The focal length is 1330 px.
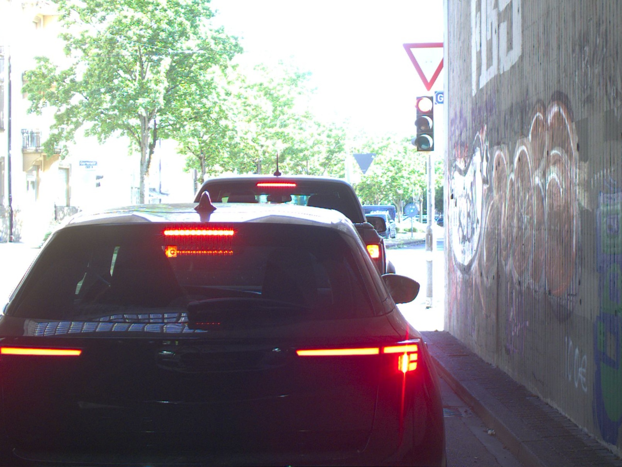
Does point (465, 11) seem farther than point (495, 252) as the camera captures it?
Yes

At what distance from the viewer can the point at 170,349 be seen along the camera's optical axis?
4.34 metres

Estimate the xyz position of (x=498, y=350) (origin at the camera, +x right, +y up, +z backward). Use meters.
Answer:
(1.76, -1.09, -12.51)

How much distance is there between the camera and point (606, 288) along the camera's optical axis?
8.12 meters

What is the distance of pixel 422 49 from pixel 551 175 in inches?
391

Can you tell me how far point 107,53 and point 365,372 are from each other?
173 ft

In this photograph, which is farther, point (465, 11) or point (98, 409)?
point (465, 11)

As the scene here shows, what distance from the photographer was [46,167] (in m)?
63.6

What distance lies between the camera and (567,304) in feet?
31.2

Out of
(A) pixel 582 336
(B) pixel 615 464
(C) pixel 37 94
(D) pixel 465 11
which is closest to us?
(B) pixel 615 464

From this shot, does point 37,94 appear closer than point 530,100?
No

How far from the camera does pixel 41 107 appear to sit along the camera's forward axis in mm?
62828

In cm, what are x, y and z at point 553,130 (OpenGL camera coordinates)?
(180, 76, -987)

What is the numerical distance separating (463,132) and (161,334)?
36.8 feet

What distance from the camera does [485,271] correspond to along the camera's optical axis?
1347 cm

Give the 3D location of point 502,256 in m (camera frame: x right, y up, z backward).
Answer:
(1.77, -0.21, -12.35)

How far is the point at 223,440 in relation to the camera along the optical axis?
426 cm

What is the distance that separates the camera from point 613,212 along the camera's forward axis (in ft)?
26.1

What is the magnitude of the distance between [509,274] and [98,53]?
5033 centimetres

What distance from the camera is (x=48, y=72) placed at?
184 ft

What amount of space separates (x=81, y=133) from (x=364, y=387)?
53.7 metres

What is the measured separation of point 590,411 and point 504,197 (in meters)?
3.89

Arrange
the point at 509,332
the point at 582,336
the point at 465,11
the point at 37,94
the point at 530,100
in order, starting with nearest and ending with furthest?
the point at 582,336, the point at 530,100, the point at 509,332, the point at 465,11, the point at 37,94
